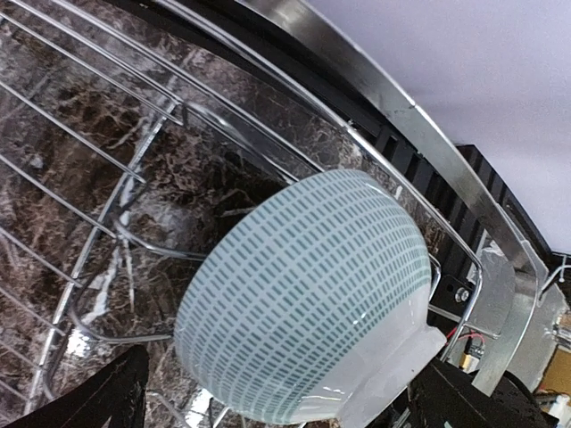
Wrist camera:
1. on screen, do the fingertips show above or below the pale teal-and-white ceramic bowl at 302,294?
Below.
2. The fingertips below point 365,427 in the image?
No.
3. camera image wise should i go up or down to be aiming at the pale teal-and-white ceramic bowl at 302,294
Up.
